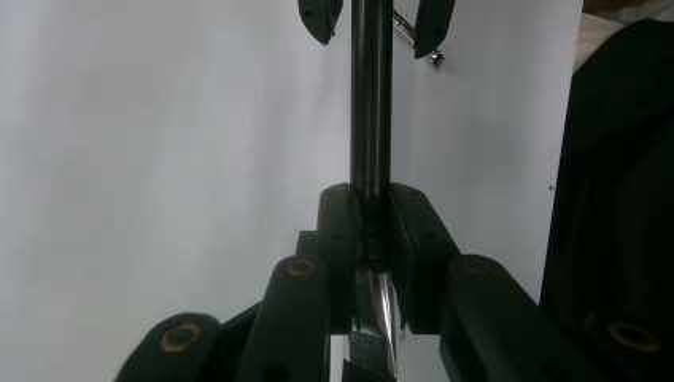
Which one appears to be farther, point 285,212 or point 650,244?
point 650,244

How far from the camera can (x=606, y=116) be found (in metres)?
0.210

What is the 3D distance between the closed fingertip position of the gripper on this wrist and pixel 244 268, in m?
0.072

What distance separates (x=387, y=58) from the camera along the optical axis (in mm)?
84

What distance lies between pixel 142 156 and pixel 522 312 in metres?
0.163

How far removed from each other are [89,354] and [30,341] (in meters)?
0.026

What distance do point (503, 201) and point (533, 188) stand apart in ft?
0.053

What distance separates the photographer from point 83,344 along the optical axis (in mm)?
149

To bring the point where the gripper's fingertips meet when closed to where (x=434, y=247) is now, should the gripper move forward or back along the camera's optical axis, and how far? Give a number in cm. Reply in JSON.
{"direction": "back", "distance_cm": 4.0}

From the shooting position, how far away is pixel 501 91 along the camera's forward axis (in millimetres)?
168

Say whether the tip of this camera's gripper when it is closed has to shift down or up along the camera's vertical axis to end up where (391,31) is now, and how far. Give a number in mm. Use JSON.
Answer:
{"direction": "up", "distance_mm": 48}

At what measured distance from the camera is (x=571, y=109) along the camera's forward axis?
8.75 inches

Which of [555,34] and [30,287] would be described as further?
[555,34]

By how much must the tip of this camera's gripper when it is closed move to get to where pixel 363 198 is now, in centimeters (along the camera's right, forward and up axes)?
(-0.3, -2.2, 0.6)

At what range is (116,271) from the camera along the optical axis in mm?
153

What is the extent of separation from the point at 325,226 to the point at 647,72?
24.7 centimetres

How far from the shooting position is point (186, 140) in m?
0.161

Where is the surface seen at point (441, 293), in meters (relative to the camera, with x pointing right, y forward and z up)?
(0.022, 0.073, -0.022)

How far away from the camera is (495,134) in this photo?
0.544 feet

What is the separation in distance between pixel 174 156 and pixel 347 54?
9.6 cm

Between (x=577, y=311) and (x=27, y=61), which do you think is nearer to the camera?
(x=27, y=61)

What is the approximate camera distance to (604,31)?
0.263 metres

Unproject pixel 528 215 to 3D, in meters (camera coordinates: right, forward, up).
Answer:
(0.090, 0.162, -0.012)

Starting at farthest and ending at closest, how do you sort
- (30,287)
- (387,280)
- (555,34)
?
(555,34) > (30,287) > (387,280)

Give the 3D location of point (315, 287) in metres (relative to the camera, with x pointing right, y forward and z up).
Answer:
(-0.004, 0.063, -0.018)

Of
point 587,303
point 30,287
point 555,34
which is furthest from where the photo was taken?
point 587,303

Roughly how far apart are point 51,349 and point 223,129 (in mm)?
121
